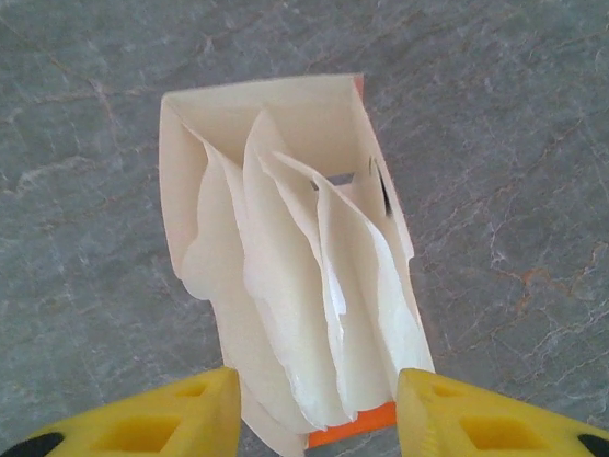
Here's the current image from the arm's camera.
real distance point 571,277 to the coffee filters seen at 292,286 - 7.7in.
deeper of point 102,311 and the coffee filters seen at 292,286 - Point 102,311.
more remote of point 502,59 and the open orange filter box seen at 272,110 - Point 502,59.
